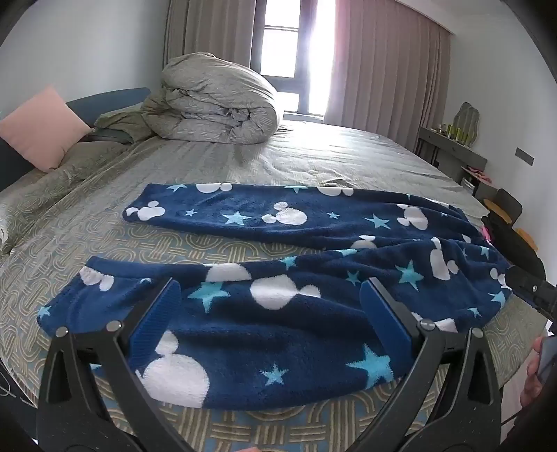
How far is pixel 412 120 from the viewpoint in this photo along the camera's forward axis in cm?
175.2

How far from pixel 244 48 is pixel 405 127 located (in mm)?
1865

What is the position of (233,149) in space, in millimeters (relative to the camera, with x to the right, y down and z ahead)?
(-143, -277, 782)

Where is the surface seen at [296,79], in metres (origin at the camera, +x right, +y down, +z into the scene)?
(0.282, -1.514, 1.900)

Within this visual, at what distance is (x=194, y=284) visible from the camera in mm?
241

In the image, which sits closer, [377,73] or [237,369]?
[237,369]

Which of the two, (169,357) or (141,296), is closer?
(169,357)

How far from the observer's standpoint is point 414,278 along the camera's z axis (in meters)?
0.27

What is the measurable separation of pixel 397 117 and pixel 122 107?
7.889 ft

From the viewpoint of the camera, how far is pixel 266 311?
21.5 centimetres

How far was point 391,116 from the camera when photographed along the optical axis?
178.6 centimetres

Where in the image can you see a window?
[281,52]

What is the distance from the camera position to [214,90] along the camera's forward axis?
0.75 metres

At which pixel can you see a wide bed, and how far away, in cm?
[347, 153], 91.2 cm

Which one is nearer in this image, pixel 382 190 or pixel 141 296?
pixel 141 296

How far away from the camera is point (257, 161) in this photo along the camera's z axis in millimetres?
688

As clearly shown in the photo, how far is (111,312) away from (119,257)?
129 mm

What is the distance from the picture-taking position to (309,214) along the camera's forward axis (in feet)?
1.38

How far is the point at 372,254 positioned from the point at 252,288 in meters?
0.19
